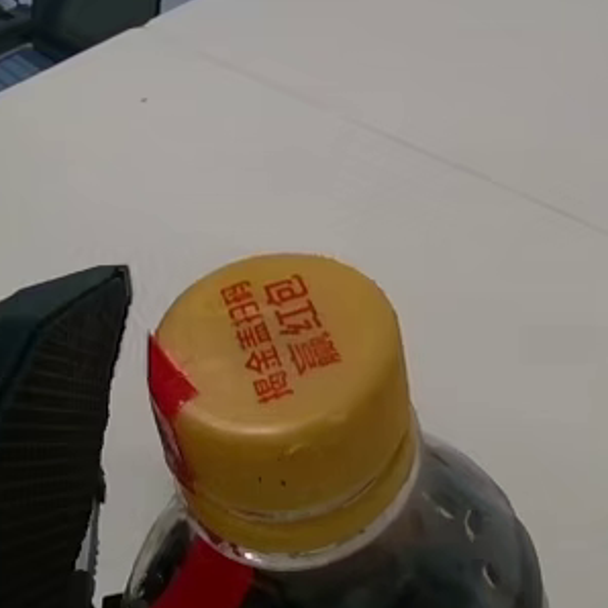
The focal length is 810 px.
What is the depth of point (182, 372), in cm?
9.0
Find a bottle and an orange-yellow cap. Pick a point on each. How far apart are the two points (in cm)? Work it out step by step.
Bottle: at (331, 560), depth ≈ 9.7 cm
Orange-yellow cap: at (280, 396), depth ≈ 8.5 cm
Gap in the image plane ≈ 2.3 cm
Depth gap = 9.7 − 8.5 = 1.2 cm
Total distance = √(gap in the image plane² + depth gap²) = √(2.3² + 1.2²) = 2.6 cm
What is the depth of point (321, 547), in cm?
9.4
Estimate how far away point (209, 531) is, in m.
0.10
